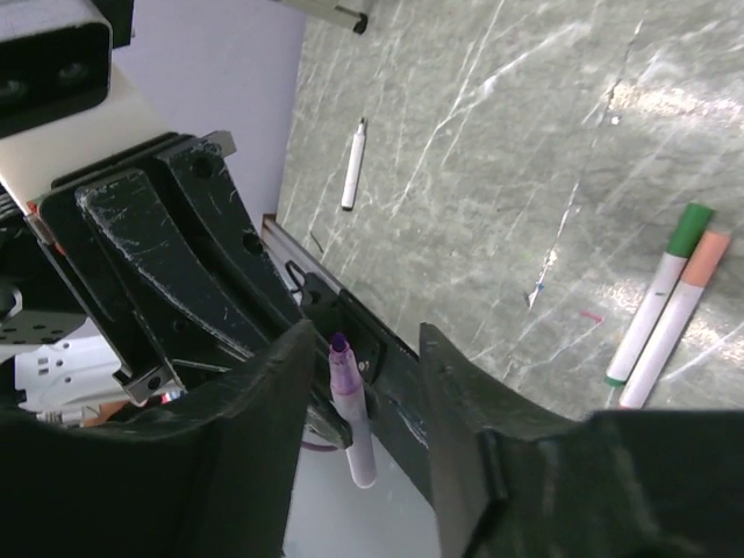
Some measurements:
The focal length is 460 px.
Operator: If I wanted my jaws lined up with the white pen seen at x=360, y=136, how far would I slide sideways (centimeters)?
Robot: It comes to 2.1 cm to the left.
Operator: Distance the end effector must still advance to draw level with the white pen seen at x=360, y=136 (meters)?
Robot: Close to 0.388 m.
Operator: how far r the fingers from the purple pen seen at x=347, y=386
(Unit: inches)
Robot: Estimated at 0.8 in.
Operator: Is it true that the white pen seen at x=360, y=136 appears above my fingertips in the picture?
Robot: Yes.
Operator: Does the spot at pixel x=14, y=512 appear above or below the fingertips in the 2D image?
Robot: In the 2D image, the spot at pixel x=14, y=512 is below the fingertips.
